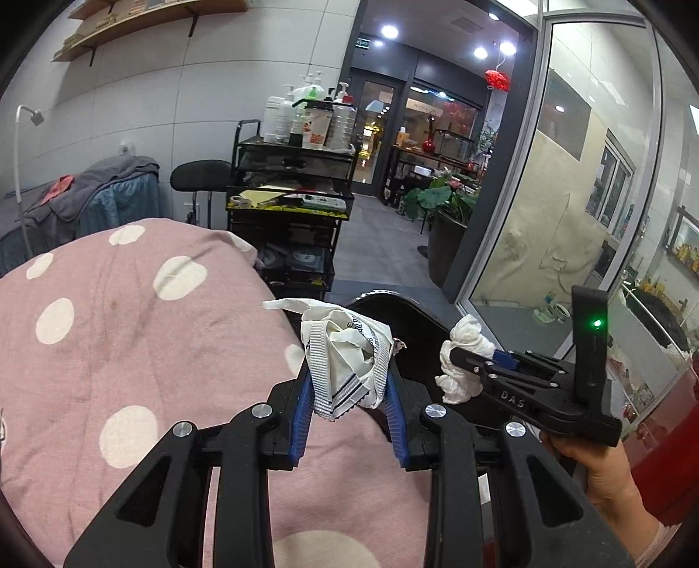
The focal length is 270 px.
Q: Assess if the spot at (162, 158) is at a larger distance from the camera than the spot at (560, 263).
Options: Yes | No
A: No
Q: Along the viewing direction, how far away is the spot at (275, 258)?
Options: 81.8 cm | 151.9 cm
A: 81.8 cm
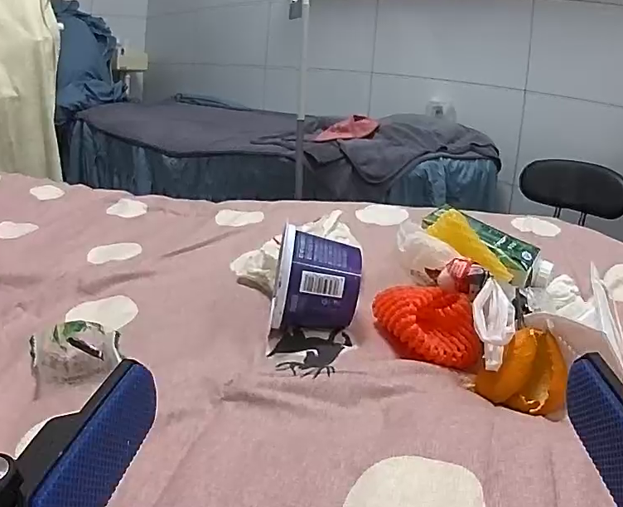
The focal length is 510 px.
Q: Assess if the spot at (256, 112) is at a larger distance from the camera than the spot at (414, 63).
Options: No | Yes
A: Yes
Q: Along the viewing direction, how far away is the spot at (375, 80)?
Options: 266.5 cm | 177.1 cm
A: 177.1 cm
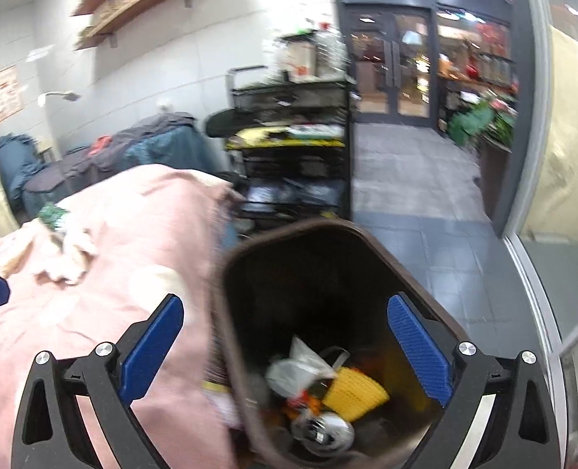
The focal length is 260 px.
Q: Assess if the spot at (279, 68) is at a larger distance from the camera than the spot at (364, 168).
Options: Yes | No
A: No
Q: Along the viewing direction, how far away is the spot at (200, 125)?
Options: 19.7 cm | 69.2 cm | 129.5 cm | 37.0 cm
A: 129.5 cm
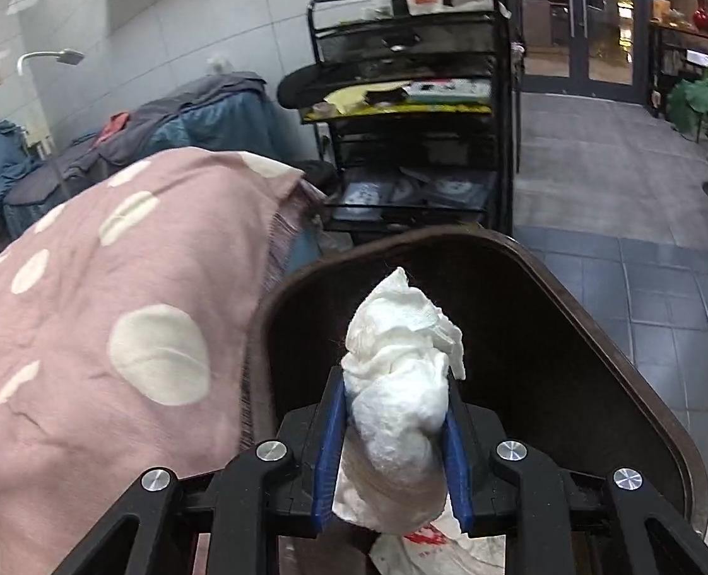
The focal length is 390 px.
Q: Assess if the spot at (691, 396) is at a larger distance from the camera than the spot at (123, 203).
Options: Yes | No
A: Yes
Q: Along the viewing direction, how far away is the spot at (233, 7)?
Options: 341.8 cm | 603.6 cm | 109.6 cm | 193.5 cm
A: 109.6 cm
